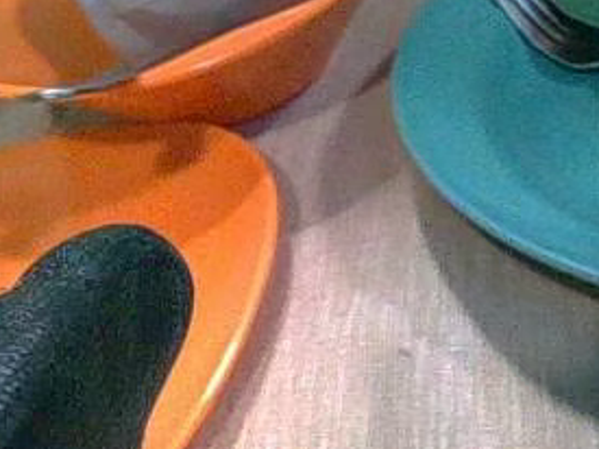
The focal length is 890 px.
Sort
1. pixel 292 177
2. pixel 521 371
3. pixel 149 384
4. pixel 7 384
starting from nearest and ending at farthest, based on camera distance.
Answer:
1. pixel 7 384
2. pixel 149 384
3. pixel 521 371
4. pixel 292 177

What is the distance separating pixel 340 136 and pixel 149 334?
21.6 centimetres

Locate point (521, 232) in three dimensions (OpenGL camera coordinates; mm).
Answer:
(53, -2, -207)

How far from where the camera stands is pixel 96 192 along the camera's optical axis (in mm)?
318

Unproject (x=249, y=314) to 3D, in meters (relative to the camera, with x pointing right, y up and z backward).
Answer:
(-0.013, -0.024, -0.243)

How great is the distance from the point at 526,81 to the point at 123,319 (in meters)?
0.212

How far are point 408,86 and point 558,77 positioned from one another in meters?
0.052

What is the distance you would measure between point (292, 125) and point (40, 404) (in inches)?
9.97

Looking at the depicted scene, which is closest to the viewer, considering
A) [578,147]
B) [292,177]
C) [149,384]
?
[149,384]

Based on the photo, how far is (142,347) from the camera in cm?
9.1

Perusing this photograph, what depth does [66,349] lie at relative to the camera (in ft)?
0.248

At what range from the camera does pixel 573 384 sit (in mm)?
205

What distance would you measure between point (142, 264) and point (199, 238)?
0.186 metres

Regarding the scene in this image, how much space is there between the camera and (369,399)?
0.731ft

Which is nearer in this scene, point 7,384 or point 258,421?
point 7,384

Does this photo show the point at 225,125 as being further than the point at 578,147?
Yes

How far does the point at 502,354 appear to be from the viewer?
218 mm

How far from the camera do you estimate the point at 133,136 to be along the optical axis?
0.324 meters

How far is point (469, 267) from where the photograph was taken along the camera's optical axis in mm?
239

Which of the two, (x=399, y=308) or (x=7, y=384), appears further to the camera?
(x=399, y=308)

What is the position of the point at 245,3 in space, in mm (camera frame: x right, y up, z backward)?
(-18, 74, -297)

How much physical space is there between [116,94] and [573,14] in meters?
0.149

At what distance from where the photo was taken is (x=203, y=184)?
291mm
